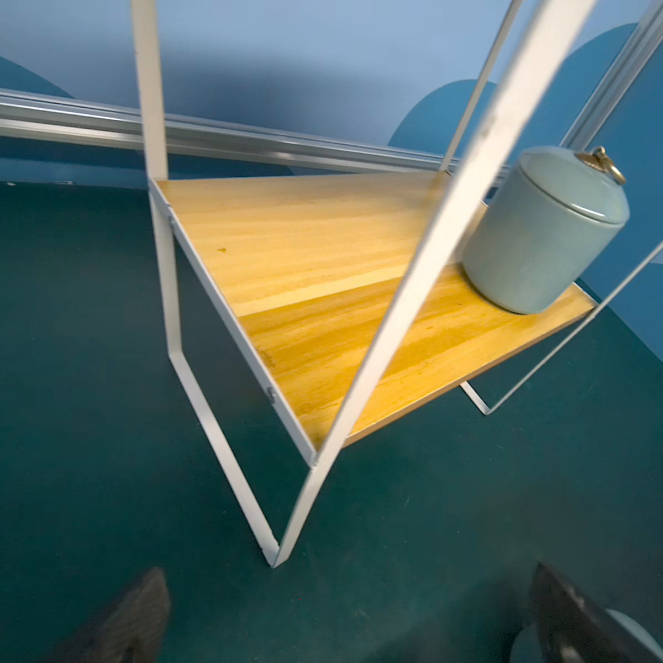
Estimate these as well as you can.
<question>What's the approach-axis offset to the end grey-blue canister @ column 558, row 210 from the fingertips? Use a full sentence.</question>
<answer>The gripper's remaining advance to be level with the end grey-blue canister @ column 558, row 210 is 15.4 cm.</answer>
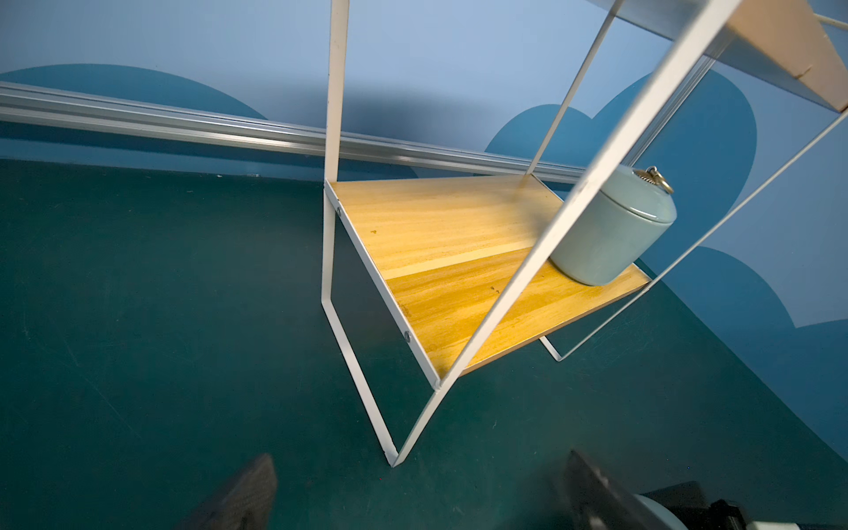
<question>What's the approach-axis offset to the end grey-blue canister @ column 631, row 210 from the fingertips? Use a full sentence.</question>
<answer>The gripper's remaining advance to be level with the end grey-blue canister @ column 631, row 210 is 15.4 cm.</answer>
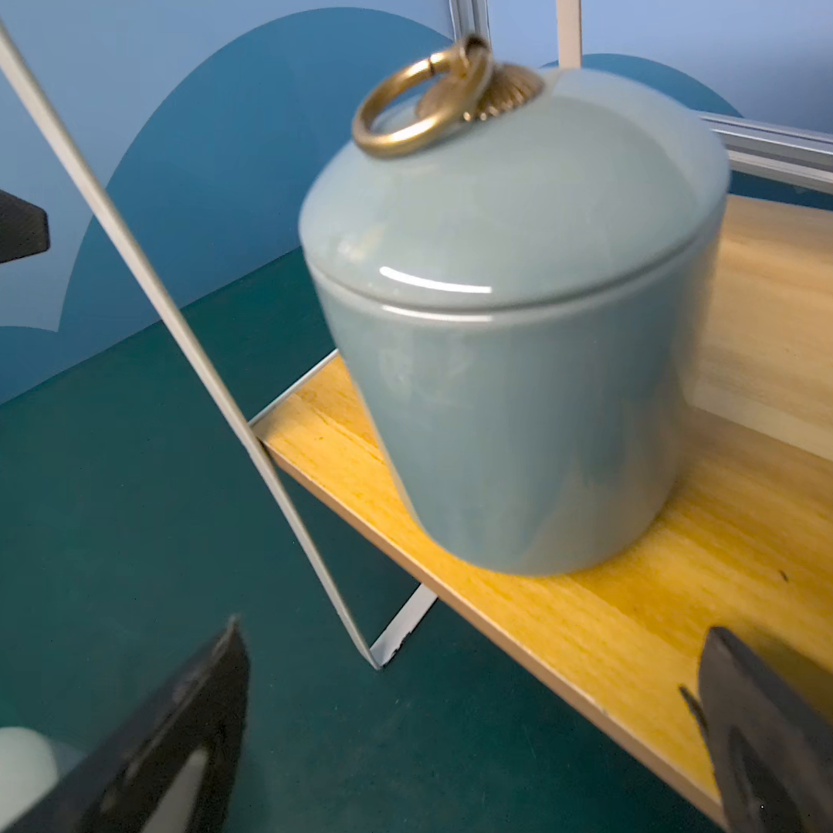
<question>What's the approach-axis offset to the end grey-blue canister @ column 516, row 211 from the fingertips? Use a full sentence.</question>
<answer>The gripper's remaining advance to be level with the end grey-blue canister @ column 516, row 211 is 1.7 cm.</answer>
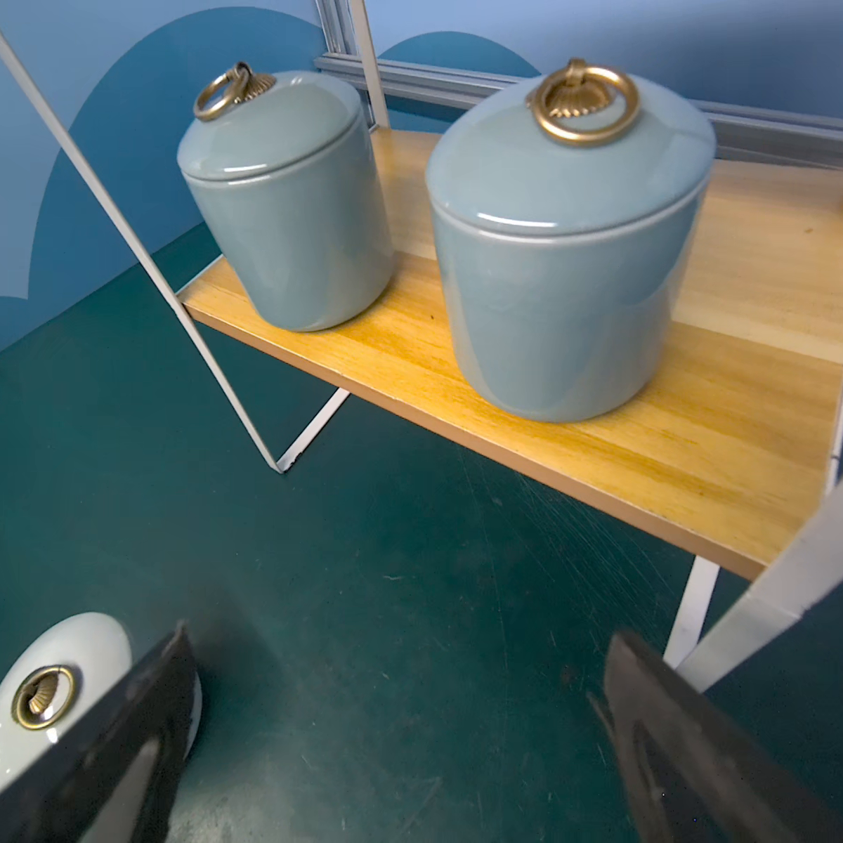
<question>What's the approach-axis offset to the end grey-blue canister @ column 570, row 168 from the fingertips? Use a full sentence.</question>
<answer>The gripper's remaining advance to be level with the end grey-blue canister @ column 570, row 168 is 6.3 cm.</answer>
